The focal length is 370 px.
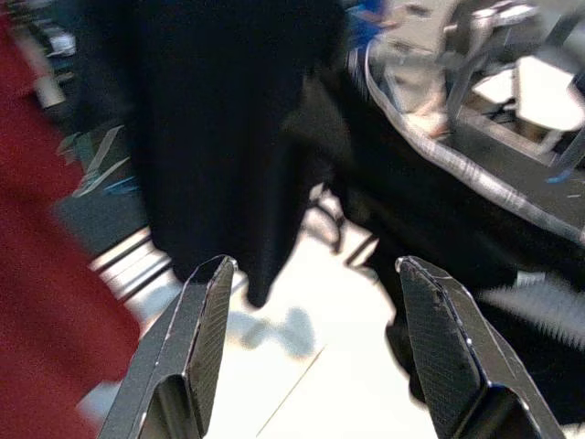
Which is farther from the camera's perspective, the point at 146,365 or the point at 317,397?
the point at 317,397

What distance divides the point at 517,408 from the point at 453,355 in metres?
0.015

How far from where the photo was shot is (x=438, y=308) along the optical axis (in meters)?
0.085

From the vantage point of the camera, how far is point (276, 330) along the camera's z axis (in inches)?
39.13

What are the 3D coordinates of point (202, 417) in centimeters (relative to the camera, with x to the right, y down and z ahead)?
(-1.9, 4.0, 7.4)

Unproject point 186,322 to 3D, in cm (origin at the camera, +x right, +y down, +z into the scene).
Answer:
(-2.3, 2.1, 7.6)

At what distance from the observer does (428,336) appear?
0.296ft

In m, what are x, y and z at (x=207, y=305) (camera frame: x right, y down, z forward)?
(-0.019, 0.019, 0.081)

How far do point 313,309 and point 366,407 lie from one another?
0.932 feet

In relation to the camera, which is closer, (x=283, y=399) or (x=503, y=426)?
(x=503, y=426)

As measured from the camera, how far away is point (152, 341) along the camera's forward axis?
0.243ft

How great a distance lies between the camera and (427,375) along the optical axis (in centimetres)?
9.0

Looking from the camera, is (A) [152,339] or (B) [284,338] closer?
(A) [152,339]

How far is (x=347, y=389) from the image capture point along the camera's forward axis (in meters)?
0.911

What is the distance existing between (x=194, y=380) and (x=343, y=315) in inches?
40.28

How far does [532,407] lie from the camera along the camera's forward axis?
61 millimetres

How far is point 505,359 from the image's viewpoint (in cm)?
6.9

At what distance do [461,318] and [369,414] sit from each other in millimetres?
923

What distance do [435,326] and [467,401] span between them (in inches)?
0.70

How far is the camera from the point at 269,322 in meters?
1.008

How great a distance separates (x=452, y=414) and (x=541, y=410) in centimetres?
2.1
